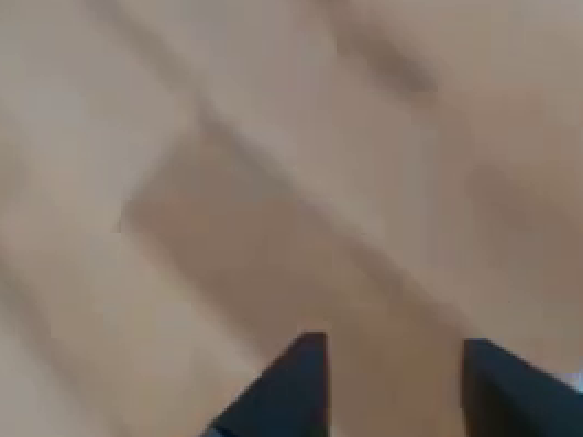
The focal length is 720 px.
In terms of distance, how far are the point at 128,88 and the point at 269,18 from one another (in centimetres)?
4.5

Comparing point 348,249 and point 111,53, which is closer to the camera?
point 348,249

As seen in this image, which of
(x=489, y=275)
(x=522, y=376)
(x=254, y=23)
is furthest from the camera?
(x=254, y=23)

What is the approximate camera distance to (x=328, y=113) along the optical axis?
18.6 centimetres

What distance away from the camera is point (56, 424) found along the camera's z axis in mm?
213

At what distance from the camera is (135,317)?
8.05 inches

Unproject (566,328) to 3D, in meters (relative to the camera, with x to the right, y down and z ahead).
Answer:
(0.066, 0.026, 0.165)

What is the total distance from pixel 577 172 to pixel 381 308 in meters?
0.06

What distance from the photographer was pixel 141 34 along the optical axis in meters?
0.20

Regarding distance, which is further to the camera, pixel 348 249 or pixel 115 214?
pixel 115 214

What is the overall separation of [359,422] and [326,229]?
0.05m

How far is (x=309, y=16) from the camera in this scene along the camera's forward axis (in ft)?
0.62

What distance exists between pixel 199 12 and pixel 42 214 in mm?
75

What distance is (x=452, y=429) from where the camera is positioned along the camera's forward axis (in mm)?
174

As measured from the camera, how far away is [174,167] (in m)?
0.20

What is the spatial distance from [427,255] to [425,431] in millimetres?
44

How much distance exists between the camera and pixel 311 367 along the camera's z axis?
0.294 ft

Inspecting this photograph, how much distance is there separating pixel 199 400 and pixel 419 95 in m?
0.10

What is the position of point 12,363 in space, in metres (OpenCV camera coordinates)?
(-0.083, 0.044, 0.219)

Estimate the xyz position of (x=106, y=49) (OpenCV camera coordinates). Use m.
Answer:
(-0.052, -0.048, 0.209)

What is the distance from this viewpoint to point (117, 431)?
0.677 feet

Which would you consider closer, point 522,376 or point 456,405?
point 522,376

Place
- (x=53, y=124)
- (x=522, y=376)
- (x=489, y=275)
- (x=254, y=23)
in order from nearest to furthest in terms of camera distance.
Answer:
1. (x=522, y=376)
2. (x=489, y=275)
3. (x=254, y=23)
4. (x=53, y=124)
